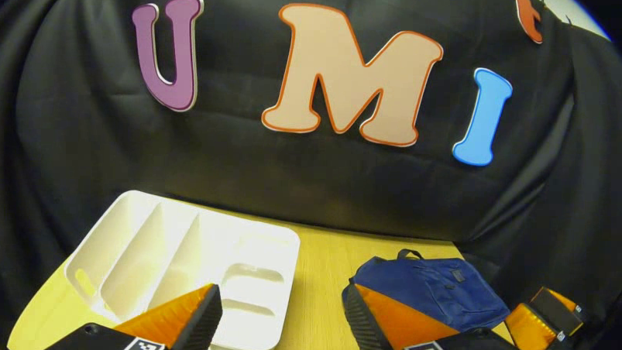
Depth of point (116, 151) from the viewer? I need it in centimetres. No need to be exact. Looking through the camera, point (116, 151) is about 55 cm away.
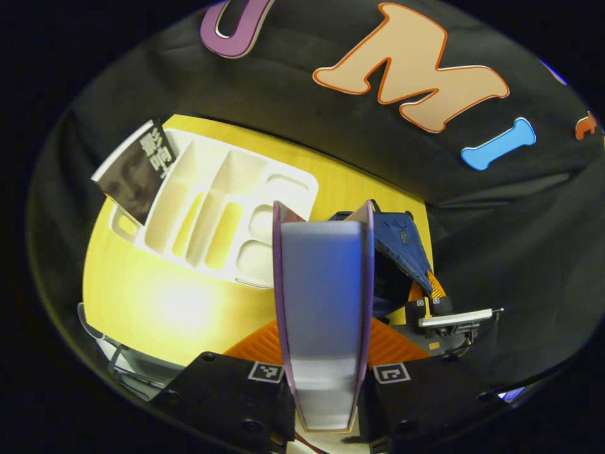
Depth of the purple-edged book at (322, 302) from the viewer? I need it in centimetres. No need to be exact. Looking through the camera, the purple-edged book at (322, 302) is about 7 cm away.
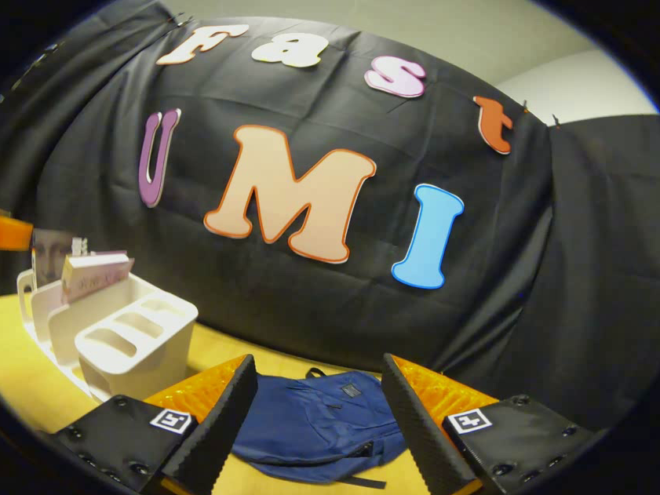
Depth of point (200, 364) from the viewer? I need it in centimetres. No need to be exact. Looking through the camera, point (200, 364) is about 44 cm away.
